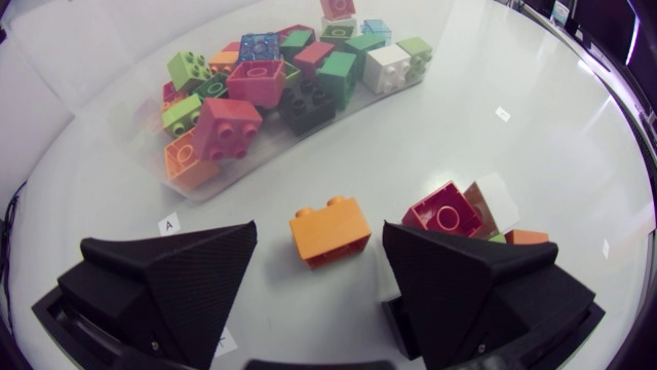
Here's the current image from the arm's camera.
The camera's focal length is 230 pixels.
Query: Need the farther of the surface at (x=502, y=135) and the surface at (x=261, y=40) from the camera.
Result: surface at (x=502, y=135)
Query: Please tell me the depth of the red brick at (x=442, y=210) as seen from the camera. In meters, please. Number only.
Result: 0.105
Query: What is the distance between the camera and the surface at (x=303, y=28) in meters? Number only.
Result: 0.090
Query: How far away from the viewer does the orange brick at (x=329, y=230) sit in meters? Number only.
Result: 0.096
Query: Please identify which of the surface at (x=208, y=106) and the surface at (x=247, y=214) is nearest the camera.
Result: surface at (x=208, y=106)
